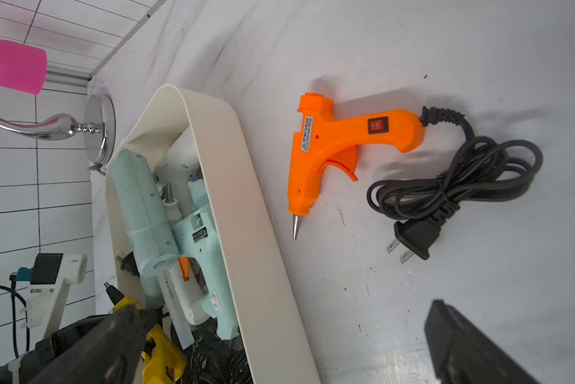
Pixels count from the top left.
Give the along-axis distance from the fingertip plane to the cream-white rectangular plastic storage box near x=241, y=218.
about 16.1 cm
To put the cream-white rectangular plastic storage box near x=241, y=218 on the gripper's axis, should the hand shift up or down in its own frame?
down
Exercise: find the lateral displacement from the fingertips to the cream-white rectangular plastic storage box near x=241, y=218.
4.6 cm to the left
